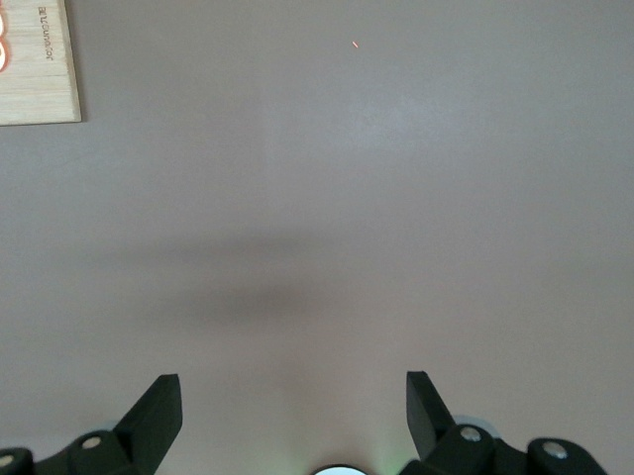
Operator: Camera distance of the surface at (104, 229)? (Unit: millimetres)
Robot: 605
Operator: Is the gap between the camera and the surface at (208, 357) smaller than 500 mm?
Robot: Nope.
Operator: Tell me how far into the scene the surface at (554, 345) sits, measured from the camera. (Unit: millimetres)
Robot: 621
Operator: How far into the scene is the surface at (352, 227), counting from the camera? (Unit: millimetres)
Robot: 596
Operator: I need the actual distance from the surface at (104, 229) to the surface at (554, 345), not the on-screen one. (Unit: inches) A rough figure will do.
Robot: 30
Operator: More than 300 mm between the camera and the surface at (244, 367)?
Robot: Yep.
